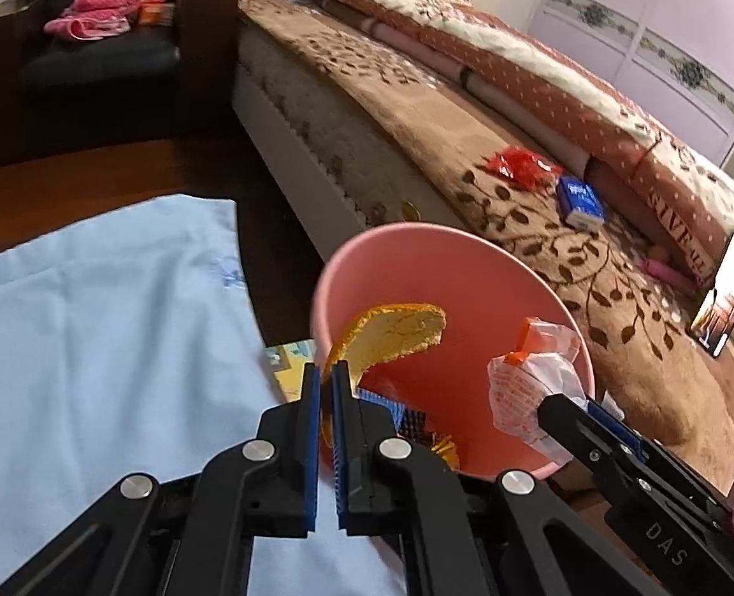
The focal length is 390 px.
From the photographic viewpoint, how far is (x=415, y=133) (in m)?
0.536

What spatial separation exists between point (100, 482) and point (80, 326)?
106 millimetres

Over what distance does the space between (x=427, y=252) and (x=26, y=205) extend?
3.847 ft

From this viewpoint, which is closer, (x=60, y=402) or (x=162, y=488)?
(x=162, y=488)

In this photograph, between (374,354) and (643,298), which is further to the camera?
(643,298)

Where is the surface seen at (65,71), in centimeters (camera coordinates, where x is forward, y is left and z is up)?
(76.8, 89.2, 67.8)

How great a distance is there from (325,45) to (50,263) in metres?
0.775

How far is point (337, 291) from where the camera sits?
269 mm

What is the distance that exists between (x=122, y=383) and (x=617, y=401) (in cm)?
42.9

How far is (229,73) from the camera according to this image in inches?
42.72

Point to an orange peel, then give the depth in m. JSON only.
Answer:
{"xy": [394, 334], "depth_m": 0.149}

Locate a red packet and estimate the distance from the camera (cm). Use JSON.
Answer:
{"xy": [518, 162], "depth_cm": 47.4}

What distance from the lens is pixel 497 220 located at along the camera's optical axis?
1.463 ft

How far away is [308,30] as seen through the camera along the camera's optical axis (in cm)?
83.1

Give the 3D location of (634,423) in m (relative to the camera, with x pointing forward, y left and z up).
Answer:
(0.322, -0.278, -0.131)

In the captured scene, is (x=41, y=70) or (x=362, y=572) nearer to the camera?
(x=362, y=572)

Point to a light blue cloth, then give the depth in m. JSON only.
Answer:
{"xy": [43, 386], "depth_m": 0.176}

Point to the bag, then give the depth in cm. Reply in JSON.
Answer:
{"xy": [528, 386], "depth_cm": 17.6}

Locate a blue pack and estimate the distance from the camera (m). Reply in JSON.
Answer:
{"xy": [578, 203], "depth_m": 0.442}

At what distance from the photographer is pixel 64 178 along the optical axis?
3.001 ft

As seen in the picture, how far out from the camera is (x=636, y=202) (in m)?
0.478

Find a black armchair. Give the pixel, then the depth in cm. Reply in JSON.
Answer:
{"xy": [107, 34], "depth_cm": 85.7}

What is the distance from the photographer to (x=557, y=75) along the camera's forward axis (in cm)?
53.5
